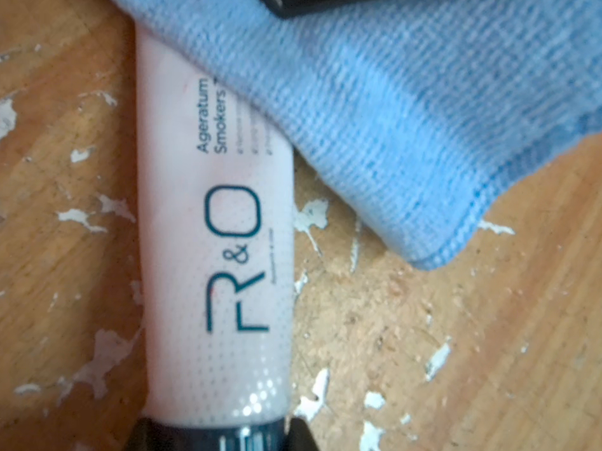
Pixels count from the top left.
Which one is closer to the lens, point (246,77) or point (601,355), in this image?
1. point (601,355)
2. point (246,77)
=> 2
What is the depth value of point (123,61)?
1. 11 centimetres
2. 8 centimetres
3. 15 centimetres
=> 1
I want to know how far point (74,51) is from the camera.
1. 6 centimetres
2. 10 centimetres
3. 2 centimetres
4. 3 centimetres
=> 2
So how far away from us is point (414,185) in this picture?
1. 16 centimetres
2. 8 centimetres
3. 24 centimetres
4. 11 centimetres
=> 4
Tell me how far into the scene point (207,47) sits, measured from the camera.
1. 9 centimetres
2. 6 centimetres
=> 1
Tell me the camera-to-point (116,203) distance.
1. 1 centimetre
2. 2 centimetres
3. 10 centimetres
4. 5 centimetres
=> 3
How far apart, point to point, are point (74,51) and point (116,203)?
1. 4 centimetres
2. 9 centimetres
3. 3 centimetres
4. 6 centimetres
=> 1
